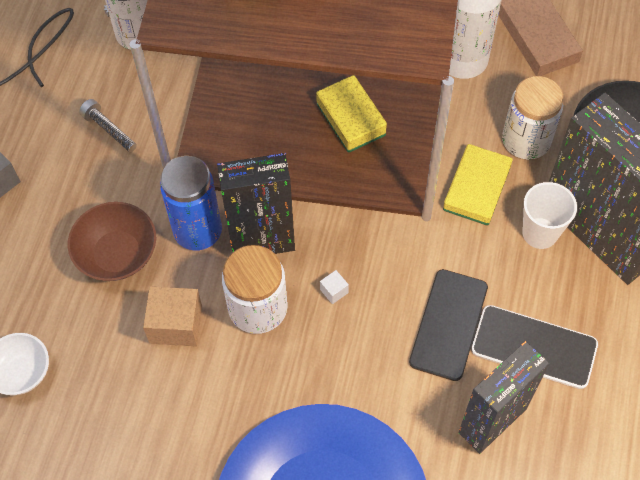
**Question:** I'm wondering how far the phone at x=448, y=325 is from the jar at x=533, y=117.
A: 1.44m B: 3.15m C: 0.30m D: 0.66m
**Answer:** C

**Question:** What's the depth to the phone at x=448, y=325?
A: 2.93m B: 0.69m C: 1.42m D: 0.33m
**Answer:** C

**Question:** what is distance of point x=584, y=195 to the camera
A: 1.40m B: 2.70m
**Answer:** A

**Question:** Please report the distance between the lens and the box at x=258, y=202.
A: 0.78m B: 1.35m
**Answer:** B

